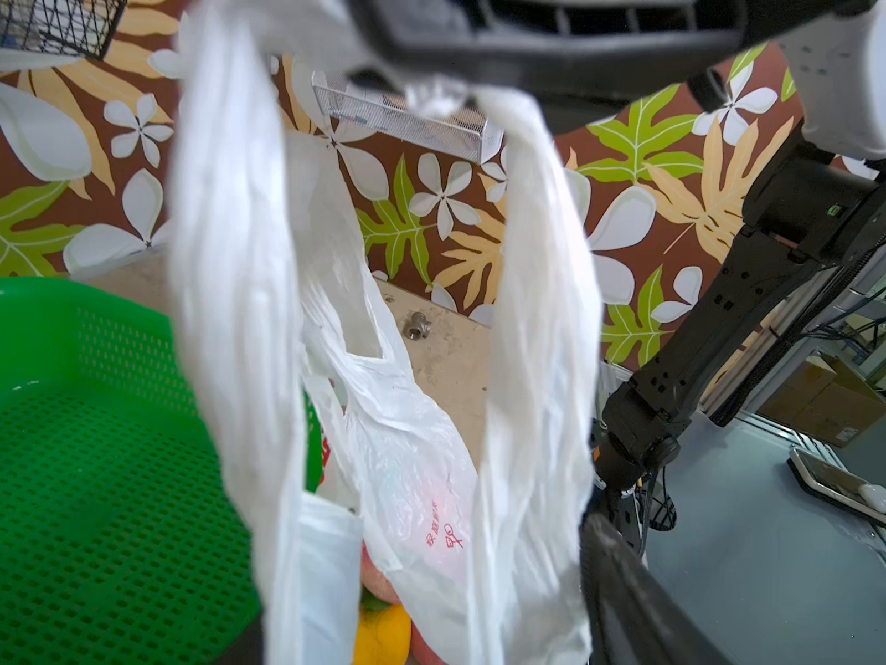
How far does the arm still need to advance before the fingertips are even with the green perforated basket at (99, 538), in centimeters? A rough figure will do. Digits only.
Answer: 13
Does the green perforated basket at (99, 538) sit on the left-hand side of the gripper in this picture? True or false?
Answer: true
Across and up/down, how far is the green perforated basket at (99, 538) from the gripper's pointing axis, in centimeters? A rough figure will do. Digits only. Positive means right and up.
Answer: (-29, -18)
